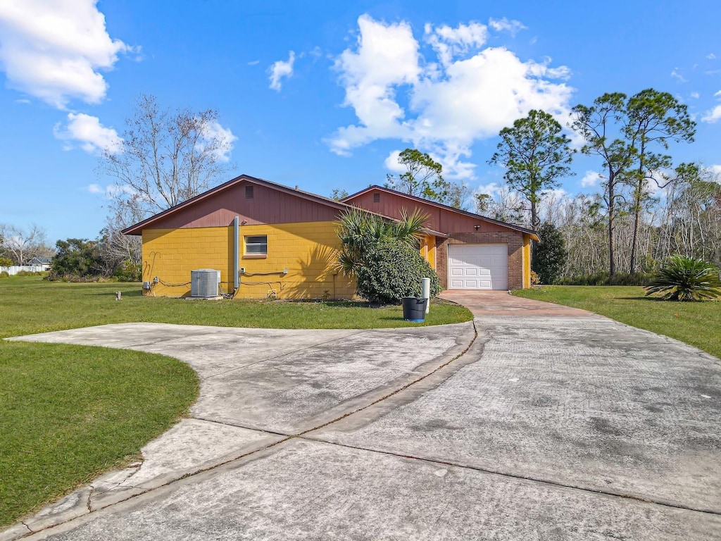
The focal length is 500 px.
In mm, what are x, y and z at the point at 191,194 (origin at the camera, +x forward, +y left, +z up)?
(38188, 12917, 5827)

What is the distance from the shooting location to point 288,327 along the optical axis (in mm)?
10922

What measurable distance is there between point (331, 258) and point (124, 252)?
32127mm

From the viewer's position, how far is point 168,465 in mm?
3555

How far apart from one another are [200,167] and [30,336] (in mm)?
30772

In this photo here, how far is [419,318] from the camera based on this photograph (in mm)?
11516

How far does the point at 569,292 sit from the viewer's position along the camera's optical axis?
2166 cm

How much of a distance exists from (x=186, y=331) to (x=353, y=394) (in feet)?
20.3

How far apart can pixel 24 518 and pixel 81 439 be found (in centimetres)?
117

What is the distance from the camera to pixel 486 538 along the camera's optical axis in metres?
2.58

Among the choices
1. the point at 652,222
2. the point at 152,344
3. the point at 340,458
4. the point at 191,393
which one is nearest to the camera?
the point at 340,458

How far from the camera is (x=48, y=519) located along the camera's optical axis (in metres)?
2.82

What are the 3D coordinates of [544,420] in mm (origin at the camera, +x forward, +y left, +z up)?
(4410, -1622, -1324)

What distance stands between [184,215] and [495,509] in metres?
19.8

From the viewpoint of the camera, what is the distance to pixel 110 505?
2990 millimetres

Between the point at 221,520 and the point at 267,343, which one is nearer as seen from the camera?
the point at 221,520

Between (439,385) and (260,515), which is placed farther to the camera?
(439,385)

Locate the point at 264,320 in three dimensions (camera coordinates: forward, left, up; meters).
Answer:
(12.25, 2.35, -1.21)

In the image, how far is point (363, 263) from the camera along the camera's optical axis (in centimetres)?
1530

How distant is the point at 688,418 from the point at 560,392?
1.19 m

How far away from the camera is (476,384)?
18.7ft

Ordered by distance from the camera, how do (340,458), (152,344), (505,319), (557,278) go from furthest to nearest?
(557,278)
(505,319)
(152,344)
(340,458)
